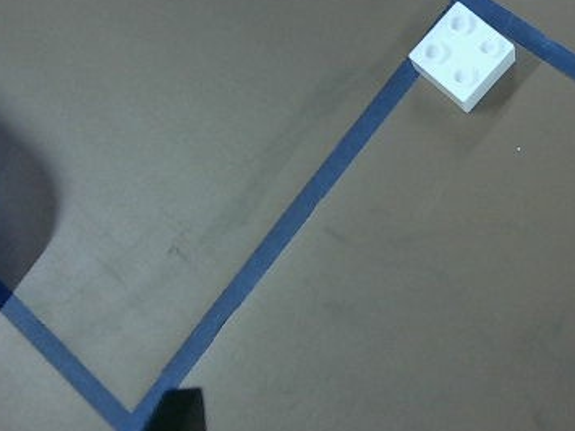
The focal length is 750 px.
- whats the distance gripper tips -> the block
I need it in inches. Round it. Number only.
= 7
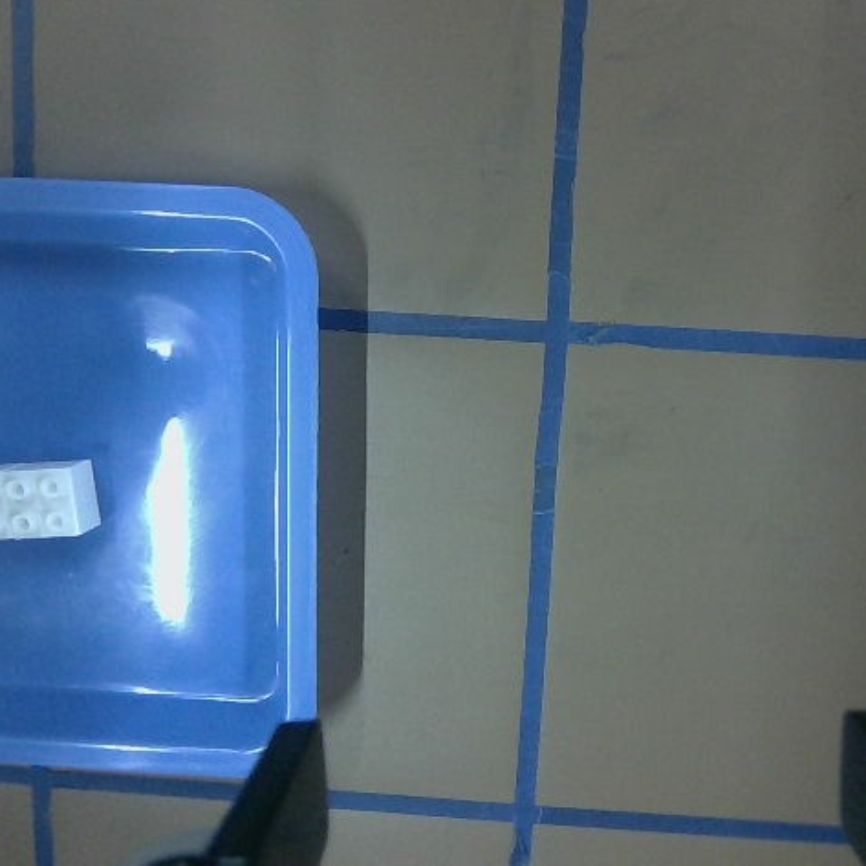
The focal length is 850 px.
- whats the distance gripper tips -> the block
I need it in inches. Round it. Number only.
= 13
